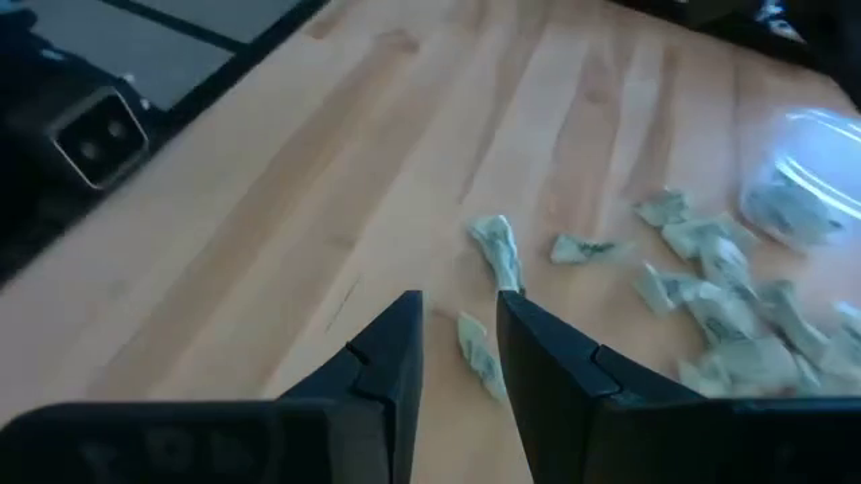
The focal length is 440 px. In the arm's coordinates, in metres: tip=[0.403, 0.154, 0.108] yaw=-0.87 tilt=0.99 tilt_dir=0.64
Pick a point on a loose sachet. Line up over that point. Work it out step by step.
Loose sachet: at (478, 356)
Spot straight below the gripper: (425, 426)
Error right in the picture: about 0.026 m
Error up in the picture: about 0.032 m
Picture right, in the arm's axes = (cos(yaw), sin(yaw)) = (cos(-0.87), sin(-0.87)) = (0.645, -0.764)
Picture up, in the arm's axes = (-sin(yaw), cos(yaw)) = (0.764, 0.645)
Move = error right * picture right + error up * picture up = 0.026 * (0.645, -0.764) + 0.032 * (0.764, 0.645) = (0.041, 0.001) m
Goal = tip + move = (0.403, 0.154) + (0.041, 0.001) = (0.444, 0.155) m
Distance to move = sqrt(0.041^2 + 0.001^2) = 0.041 m
Lined up already (within 0.02 m)? 0.041 >= 0.02, so no
